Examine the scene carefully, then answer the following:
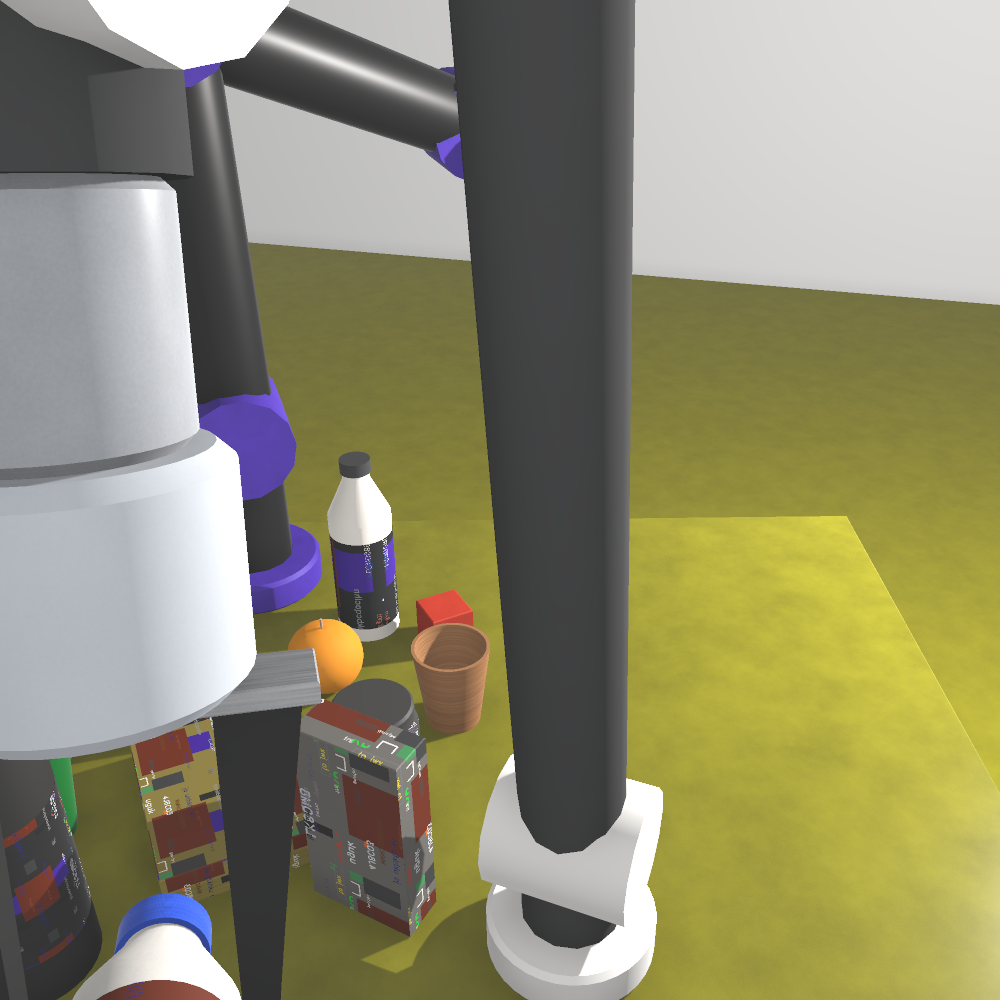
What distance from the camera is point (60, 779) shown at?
32.13 inches

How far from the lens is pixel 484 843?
68.5cm

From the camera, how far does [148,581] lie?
21.9cm

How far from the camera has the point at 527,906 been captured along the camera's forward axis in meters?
0.724

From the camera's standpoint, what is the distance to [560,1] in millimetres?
369

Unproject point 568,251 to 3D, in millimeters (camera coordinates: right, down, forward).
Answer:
(28, -100, 424)

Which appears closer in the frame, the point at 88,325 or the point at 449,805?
the point at 88,325

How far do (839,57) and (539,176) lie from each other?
3.553m

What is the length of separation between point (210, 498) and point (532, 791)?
0.456 meters

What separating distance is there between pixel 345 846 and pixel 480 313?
17.74 inches

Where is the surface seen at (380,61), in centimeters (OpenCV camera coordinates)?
(-11.6, -42.6, 102.4)

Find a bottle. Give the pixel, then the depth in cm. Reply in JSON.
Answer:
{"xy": [363, 552], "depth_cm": 101.8}

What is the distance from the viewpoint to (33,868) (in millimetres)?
674

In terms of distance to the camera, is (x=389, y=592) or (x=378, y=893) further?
(x=389, y=592)

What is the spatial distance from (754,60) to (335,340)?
1710 mm

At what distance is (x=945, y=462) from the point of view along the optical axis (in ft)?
8.881

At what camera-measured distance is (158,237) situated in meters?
0.221

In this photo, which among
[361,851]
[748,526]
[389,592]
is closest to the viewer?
[361,851]
